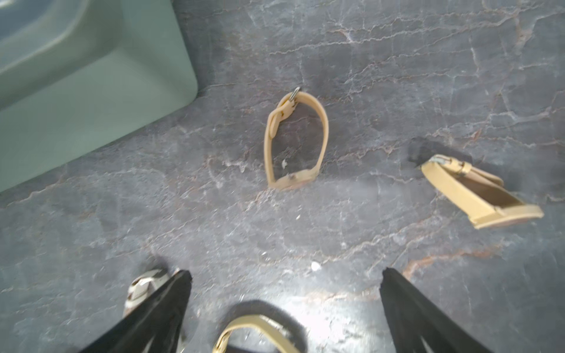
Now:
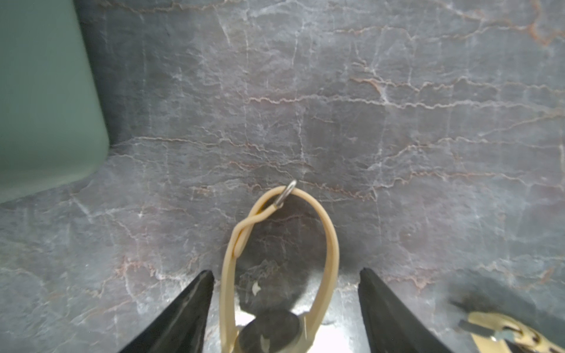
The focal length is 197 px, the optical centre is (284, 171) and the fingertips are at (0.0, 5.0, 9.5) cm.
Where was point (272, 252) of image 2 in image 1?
[291, 141]
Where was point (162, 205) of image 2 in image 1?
[226, 122]
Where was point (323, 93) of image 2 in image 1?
[312, 43]
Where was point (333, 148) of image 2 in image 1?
[322, 73]
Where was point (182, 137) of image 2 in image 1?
[233, 81]
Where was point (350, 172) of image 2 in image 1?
[334, 86]
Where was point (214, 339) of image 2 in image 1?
[263, 199]
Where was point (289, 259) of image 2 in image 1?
[302, 144]
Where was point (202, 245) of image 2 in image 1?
[250, 142]
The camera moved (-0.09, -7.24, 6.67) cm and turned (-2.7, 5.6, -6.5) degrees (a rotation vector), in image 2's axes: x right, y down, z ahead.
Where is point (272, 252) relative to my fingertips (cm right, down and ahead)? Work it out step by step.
Match in image 1: (291, 141)
Lens distortion: small
With the camera's turn undone = (291, 141) rotated by (2.7, -5.6, 6.5) degrees = (276, 131)
Shift in y = 131 − 252 = -121 px
Pixels from centre = 131 − 171 = -40 px
Depth = (focal length × move down − pixels from centre × move ahead) / shift = (197 × (-7.24) − (-40) × 6.67) / (-121) = (-1426.28 − (-266.8)) / (-121) = -1159.48 / (-121) = 9.6 cm
Right of the camera ≈ -0.6 cm
Down from the camera ≈ 3.7 cm
From the fingertips = (right, down, depth) − fingertips = (-0.6, 3.7, 9.6) − (0.0, 5.0, 9.5) = (-0.6, -1.3, 0.1) cm
Would closing now pinch that exact spot? maybe
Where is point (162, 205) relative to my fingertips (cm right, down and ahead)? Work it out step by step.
Match in image 1: (226, 122)
Lens distortion: small
With the camera's turn undone = (226, 122) rotated by (2.7, -5.6, 6.5) degrees = (210, 102)
Shift in y = 102 − 205 = -103 px
Pixels from centre = 102 − 171 = -69 px
Depth = (focal length × move down − pixels from centre × move ahead) / shift = (197 × (-7.24) − (-69) × 6.67) / (-103) = (-1426.28 − (-460.23)) / (-103) = -966.05 / (-103) = 9.4 cm
Right of the camera = (x − centre x) × depth / focal length = (162 − 284) × 9.4 / 197 = -5.8 cm
Down from the camera = (y − centre y) × depth / focal length = (205 − 171) × 9.4 / 197 = 1.6 cm
From the fingertips = (right, down, depth) − fingertips = (-5.8, 1.6, 9.4) − (0.0, 5.0, 9.5) = (-5.8, -3.4, -0.1) cm
Would closing now pinch that exact spot? no
